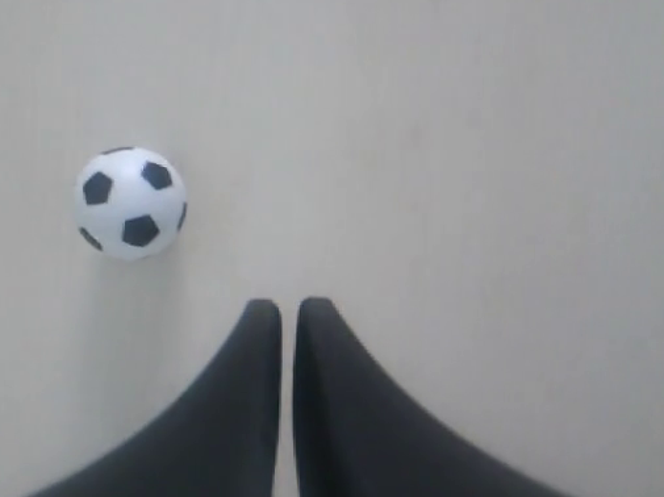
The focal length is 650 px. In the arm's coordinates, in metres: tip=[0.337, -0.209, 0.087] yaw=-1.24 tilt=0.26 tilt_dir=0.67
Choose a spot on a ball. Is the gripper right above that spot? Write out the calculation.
Ball: pixel (130, 207)
Spot straight below the gripper: (320, 266)
Gap right in the picture ≈ -0.053 m
Gap up in the picture ≈ 0.022 m
Picture right, in the arm's axes = (cos(yaw), sin(yaw)) = (cos(-1.24), sin(-1.24)) = (0.325, -0.946)
Picture up, in the arm's axes = (-sin(yaw), cos(yaw)) = (0.946, 0.325)
Move = gap right × picture right + gap up × picture up = -0.053 × (0.325, -0.946) + 0.022 × (0.946, 0.325) = (0.004, 0.057) m
New position = tip + move = (0.337, -0.209) + (0.004, 0.057) = (0.341, -0.152) m
Length of the move = √(0.004² + 0.057²) = 0.057 m
Lined up (within 0.02 m)? 0.057 ≥ 0.02, so no
